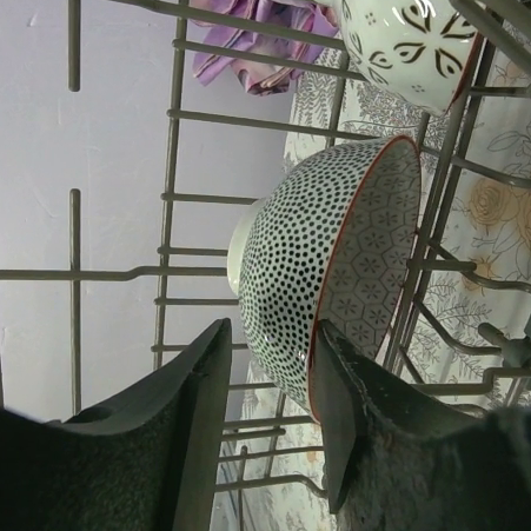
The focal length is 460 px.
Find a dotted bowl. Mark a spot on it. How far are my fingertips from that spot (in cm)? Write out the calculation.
Where the fingertips would meet: pixel (272, 325), depth ≈ 14.9 cm
Dotted bowl: pixel (326, 251), depth ≈ 13.1 cm
Ahead = object depth - fingertip depth = 13.1 - 14.9 = -1.8 cm
Right of the fingertips ≈ 1.5 cm
Down from the fingertips ≈ -2.3 cm
Distance = √(ahead² + right² + down²) = √((-1.8)² + 1.5² + (-2.3)²) = 3.3 cm
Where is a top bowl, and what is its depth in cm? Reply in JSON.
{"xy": [410, 44], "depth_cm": 14.0}
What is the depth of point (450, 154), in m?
0.16
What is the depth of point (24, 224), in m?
0.54
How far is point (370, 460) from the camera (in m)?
0.07
